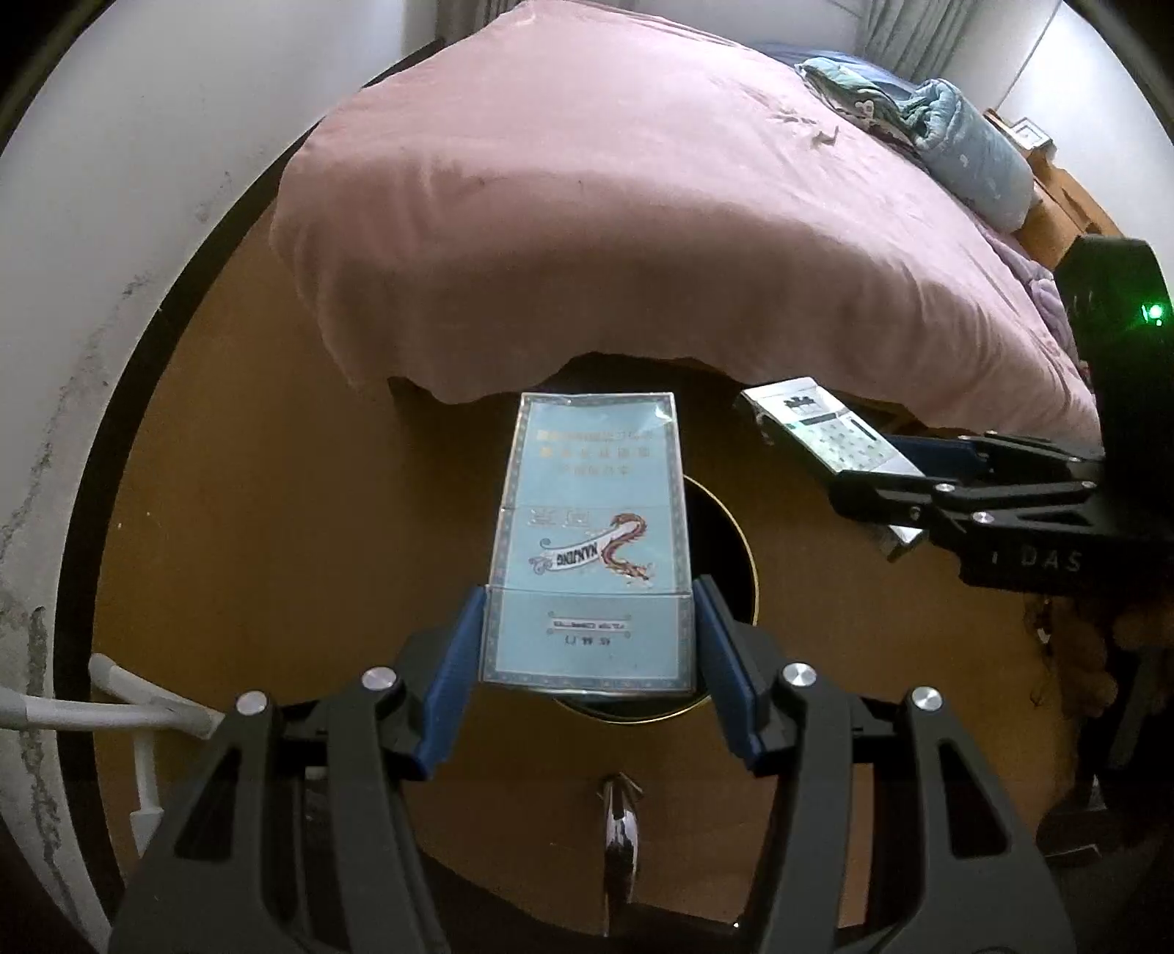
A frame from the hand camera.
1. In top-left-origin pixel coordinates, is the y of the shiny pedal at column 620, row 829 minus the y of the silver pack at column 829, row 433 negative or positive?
positive
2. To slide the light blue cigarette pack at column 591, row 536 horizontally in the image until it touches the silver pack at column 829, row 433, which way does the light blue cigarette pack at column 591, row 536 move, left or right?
right
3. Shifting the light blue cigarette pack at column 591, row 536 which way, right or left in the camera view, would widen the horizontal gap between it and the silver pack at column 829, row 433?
left
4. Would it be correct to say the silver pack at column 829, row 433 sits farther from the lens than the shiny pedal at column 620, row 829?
no
